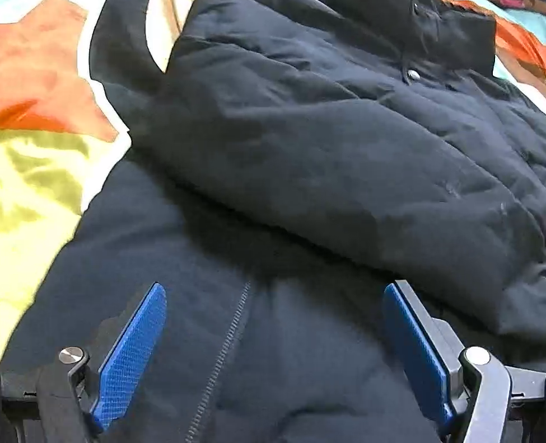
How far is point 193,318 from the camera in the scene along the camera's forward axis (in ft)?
0.531

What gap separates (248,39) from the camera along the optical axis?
25.6cm

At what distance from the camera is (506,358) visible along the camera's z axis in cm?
17.7

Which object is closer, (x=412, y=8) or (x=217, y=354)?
(x=217, y=354)

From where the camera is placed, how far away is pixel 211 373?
0.469ft

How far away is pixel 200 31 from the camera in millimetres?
264

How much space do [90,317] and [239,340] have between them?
73 mm

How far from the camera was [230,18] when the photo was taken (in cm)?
26.8

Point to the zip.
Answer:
[208, 389]

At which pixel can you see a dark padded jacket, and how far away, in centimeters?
(354, 165), 19.8 centimeters

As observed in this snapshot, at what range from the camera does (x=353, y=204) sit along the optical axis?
0.636 ft

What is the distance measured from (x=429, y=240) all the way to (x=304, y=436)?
0.411 feet

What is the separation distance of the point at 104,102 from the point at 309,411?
0.948ft

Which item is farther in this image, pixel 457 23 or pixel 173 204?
pixel 457 23

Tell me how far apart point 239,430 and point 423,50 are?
1.387ft

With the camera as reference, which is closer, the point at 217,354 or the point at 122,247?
the point at 217,354

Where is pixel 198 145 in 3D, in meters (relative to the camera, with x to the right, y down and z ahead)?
(-0.050, -0.051, 0.223)

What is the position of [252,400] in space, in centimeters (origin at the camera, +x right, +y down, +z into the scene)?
(-0.9, 7.9, 13.7)

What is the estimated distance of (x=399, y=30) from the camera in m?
0.342
